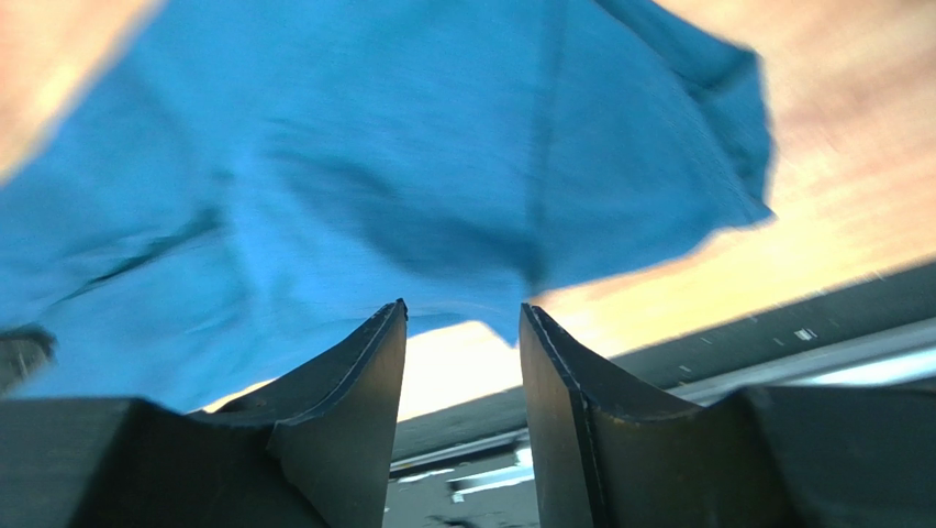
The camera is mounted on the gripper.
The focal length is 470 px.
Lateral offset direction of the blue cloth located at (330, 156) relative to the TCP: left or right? left
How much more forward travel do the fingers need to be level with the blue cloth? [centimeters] 10.8
